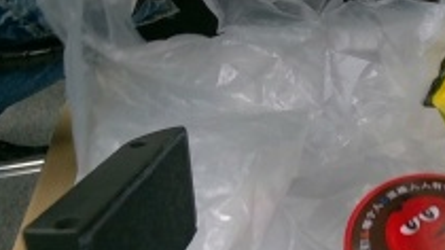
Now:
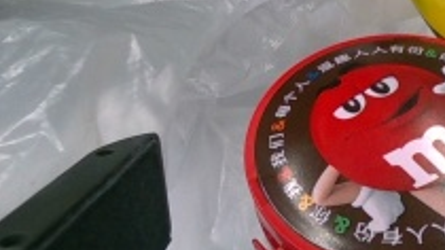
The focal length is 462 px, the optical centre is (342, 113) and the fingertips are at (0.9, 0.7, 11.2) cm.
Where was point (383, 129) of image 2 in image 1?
[431, 242]
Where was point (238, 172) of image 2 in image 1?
out of view
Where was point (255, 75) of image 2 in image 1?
[326, 162]
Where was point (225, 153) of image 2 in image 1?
[293, 234]
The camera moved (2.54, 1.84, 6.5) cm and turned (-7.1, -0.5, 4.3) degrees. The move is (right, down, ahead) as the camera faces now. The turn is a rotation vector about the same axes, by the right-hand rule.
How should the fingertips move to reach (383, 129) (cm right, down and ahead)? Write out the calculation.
In image 1: (431, 242)
Lens distortion: small
Corrected for the turn = (431, 242) rotated by (7.1, 0.5, -4.3) degrees = (440, 175)
Shift in x = 440 − 383 = 57 px
Pixels from centre = 440 − 342 = 98 px
Depth = (focal length × move right − pixels from centre × move ahead) ÷ shift = (462 × 2.54 − 98 × 6.5) ÷ 57 = (1173.48 − 637) ÷ 57 = 536.48 ÷ 57 = 9.4 cm
Right of the camera = (x − centre x) × depth ÷ focal length = (383 − 342) × 9.4 ÷ 462 = 0.8 cm
Down from the camera = (y − centre y) × depth ÷ focal length = (129 − 113) × 9.4 ÷ 462 = 0.3 cm
Offset = (right, down, depth) − fingertips = (0.8, 0.3, 9.4) − (0.9, 0.7, 11.2) = (-0.1, -0.4, -1.8) cm
Would the fingertips close on that exact spot? yes
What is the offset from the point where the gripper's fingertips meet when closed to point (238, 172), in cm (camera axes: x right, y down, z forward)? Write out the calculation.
In image 1: out of view, so can't triangulate
Depth by eye ≈ 18.2 cm
Right of the camera = (x − centre x) × depth ÷ focal length = (238 − 342) × 18.2 ÷ 462 = -4.1 cm
Down from the camera = (y − centre y) × depth ÷ focal length = (172 − 113) × 18.2 ÷ 462 = 2.3 cm
Offset = (right, down, depth) − fingertips = (-4.1, 2.3, 18.2) − (0.9, 0.7, 11.2) = (-5.0, 1.6, 7.0) cm
Would the fingertips close on that exact spot? no
